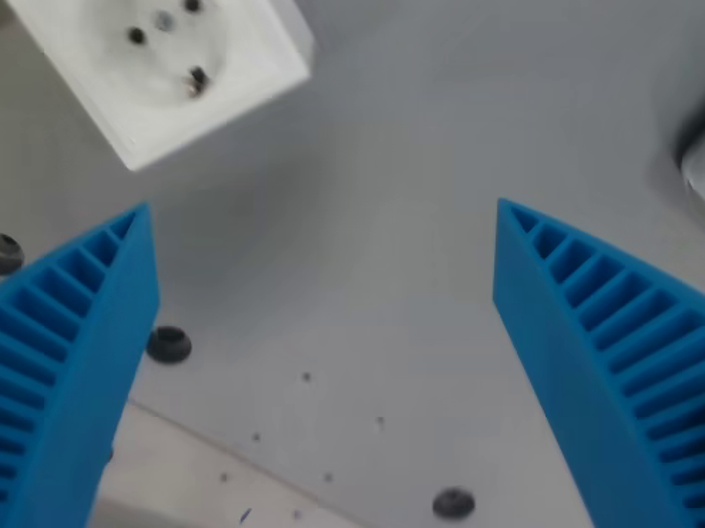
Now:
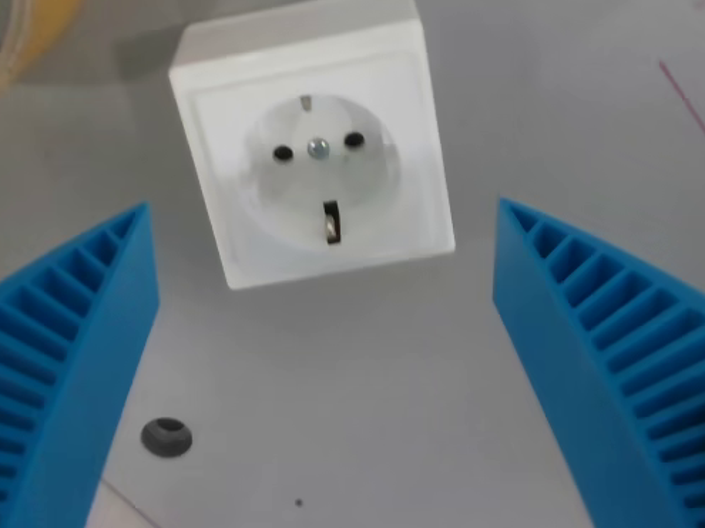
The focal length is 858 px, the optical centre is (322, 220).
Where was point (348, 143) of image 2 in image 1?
[188, 8]
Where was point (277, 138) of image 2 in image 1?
[123, 22]
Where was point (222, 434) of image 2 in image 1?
[213, 328]
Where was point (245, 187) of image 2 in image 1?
[103, 71]
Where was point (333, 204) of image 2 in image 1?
[198, 69]
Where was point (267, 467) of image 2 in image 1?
[263, 349]
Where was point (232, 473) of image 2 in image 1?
[235, 362]
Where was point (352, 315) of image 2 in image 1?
[285, 183]
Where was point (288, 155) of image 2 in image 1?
[142, 36]
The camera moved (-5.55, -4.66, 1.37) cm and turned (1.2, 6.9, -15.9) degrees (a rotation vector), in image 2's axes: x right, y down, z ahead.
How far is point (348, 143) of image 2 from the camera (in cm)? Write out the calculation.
Match in image 1: (188, 8)
Lens distortion: small
Corrected for the turn = (188, 8) rotated by (-1.2, -6.9, 15.9) degrees = (145, -21)
Parallax in x = 145 - 348 = -203 px
Pixels from centre = 145 - 322 = -177 px
Depth = (focal length * move right - pixels from centre * move ahead) / parallax = (858 * (-5.55) - (-177) * 1.37) / (-203) = (-4761.9 - (-242.49)) / (-203) = -4519.41 / (-203) = 22.3 cm
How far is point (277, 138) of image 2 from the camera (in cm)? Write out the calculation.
Match in image 1: (123, 22)
Lens distortion: small
Corrected for the turn = (123, 22) rotated by (-1.2, -6.9, 15.9) degrees = (75, -28)
Parallax in x = 75 - 277 = -202 px
Pixels from centre = 75 - 322 = -247 px
Depth = (focal length * move right - pixels from centre * move ahead) / parallax = (858 * (-5.55) - (-247) * 1.37) / (-202) = (-4761.9 - (-338.39)) / (-202) = -4423.51 / (-202) = 21.9 cm
